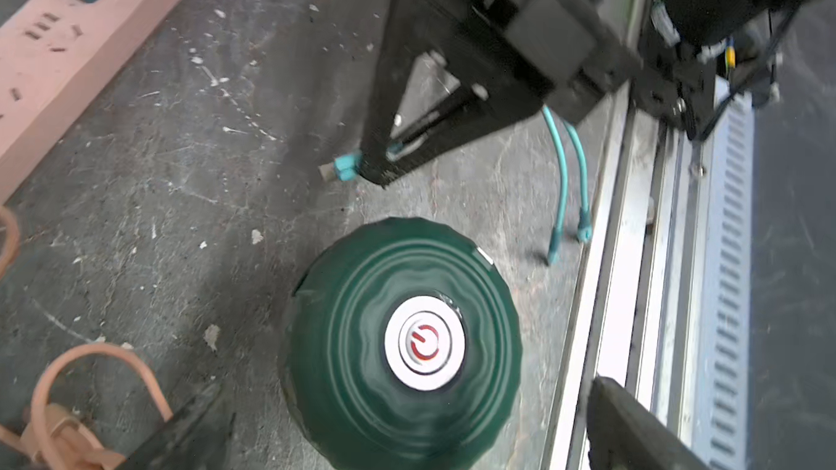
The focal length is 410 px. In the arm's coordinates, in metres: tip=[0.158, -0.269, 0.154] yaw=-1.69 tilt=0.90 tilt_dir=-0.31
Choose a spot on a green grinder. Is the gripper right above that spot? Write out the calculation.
Green grinder: at (401, 353)
Going straight down, the gripper lands at: (388, 400)
Offset right in the picture ~ 0.004 m
Offset up in the picture ~ 0.012 m
Picture right, in the arm's axes = (cos(yaw), sin(yaw)) = (cos(-1.69), sin(-1.69)) = (-0.119, -0.993)
Picture up, in the arm's axes = (-sin(yaw), cos(yaw)) = (0.993, -0.119)
Move = offset right * picture right + offset up * picture up = 0.004 * (-0.119, -0.993) + 0.012 * (0.993, -0.119) = (0.011, -0.005) m
Goal = tip + move = (0.158, -0.269) + (0.011, -0.005) = (0.169, -0.274) m
Distance to move = sqrt(0.011**2 + (-0.005)**2) = 0.012 m
Lined up (within 0.02 m)? 0.012 < 0.02, so yes
